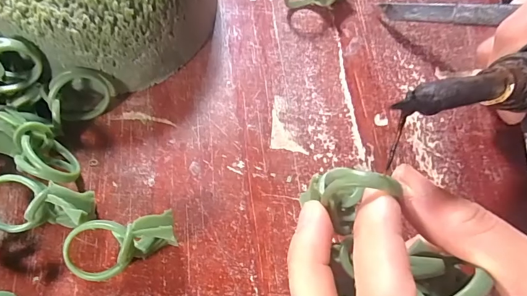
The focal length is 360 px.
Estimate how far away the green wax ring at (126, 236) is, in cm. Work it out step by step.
Opposite edges: (62, 257), (175, 236)
Actual size ~ 4.6 cm
Size in the image = sqrt((175 - 62)**2 + (257 - 236)**2) = 115 px
Depth = focal length * actual size / size in the image = 360 * 4.6 / 115 = 14.4 cm
